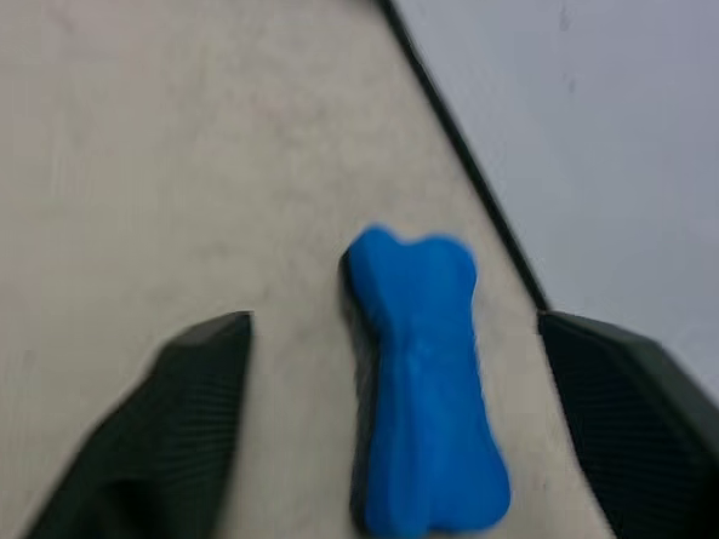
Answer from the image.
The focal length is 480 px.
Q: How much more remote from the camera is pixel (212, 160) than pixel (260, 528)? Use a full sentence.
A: From the camera, pixel (212, 160) is more distant than pixel (260, 528) by 4.3 centimetres.
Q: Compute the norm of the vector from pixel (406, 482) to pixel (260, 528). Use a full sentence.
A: The direct distance between pixel (406, 482) and pixel (260, 528) works out to 3.0 centimetres.
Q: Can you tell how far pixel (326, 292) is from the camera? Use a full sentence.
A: Measured from the camera, pixel (326, 292) is 13.0 centimetres away.
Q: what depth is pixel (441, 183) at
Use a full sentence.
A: The range from the camera to pixel (441, 183) is 18.7 centimetres.
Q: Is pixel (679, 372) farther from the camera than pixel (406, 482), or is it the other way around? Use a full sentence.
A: Of the two, pixel (679, 372) and pixel (406, 482), the farther is pixel (406, 482).
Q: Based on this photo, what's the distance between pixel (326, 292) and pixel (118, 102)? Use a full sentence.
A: The estimated distance from pixel (118, 102) to pixel (326, 292) is 7.5 centimetres.
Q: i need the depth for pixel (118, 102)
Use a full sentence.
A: Seen from the camera, pixel (118, 102) lies at a depth of 12.5 centimetres.
